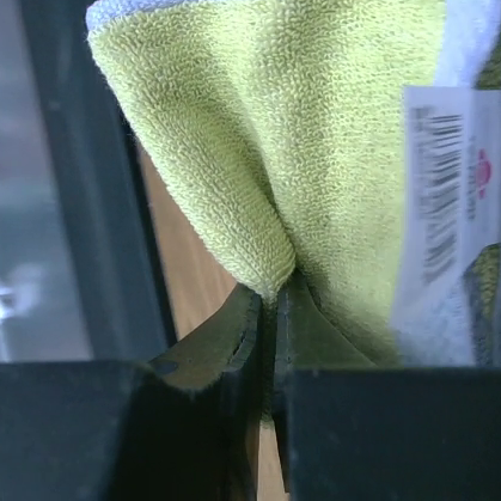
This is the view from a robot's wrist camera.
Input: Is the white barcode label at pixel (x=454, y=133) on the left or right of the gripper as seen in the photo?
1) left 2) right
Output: 2
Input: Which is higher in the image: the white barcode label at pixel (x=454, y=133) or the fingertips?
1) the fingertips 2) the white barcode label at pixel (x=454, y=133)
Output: 2
